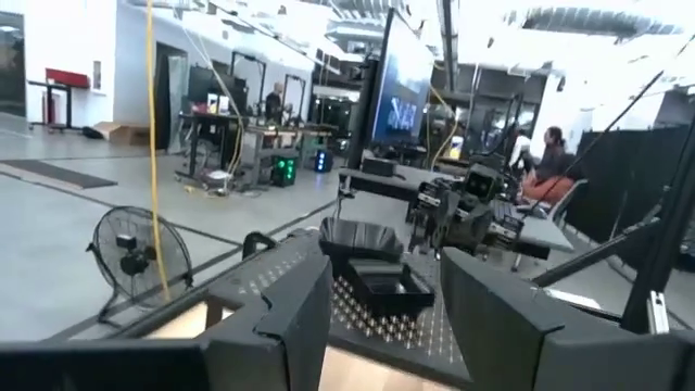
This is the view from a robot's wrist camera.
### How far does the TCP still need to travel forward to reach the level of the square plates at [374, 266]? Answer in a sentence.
The axial distance from the jaws to the square plates at [374, 266] is 0.19 m.

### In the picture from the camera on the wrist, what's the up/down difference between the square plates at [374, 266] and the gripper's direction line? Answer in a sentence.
Aligning the fingers with the square plates at [374, 266], as seen in the wrist camera, takes a vertical move of 0.12 m down.

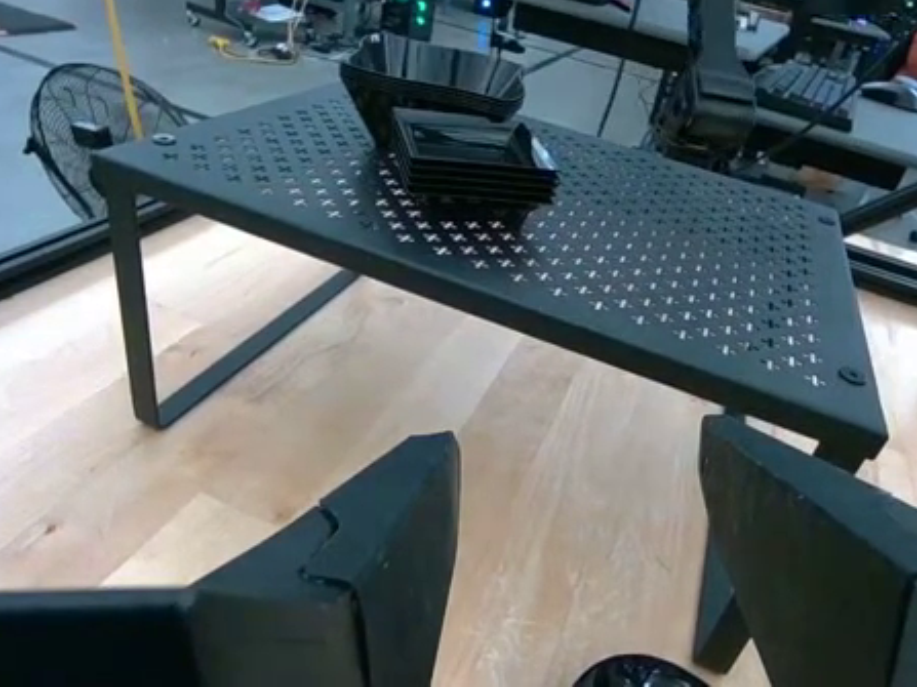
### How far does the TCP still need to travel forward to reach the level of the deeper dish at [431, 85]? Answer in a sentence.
The axial distance from the jaws to the deeper dish at [431, 85] is 0.24 m.

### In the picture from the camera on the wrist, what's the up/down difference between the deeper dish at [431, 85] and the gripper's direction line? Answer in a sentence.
Aligning the fingers with the deeper dish at [431, 85], as seen in the wrist camera, takes a vertical move of 0.06 m up.

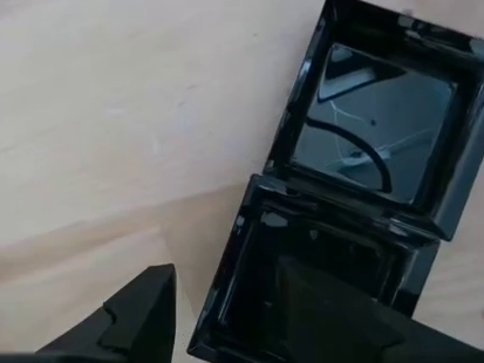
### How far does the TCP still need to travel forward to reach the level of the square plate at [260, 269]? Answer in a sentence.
The axial distance from the jaws to the square plate at [260, 269] is 0.02 m.

